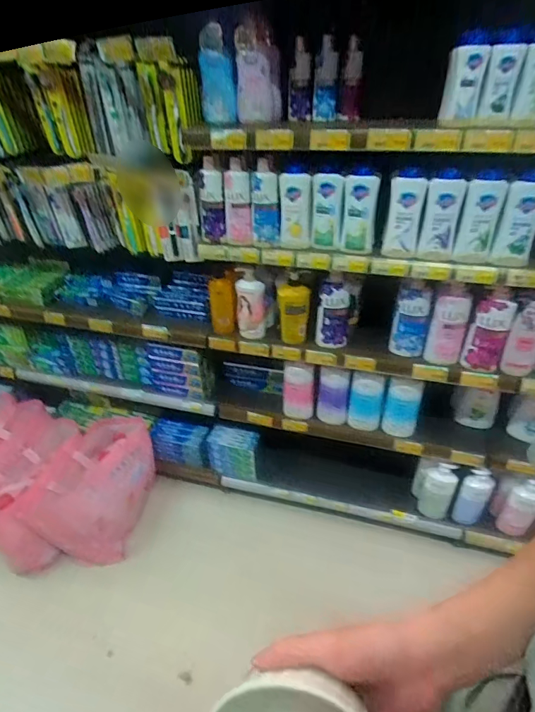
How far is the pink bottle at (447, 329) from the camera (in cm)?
106.4
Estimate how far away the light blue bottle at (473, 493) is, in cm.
134.3
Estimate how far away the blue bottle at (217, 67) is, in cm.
96.5
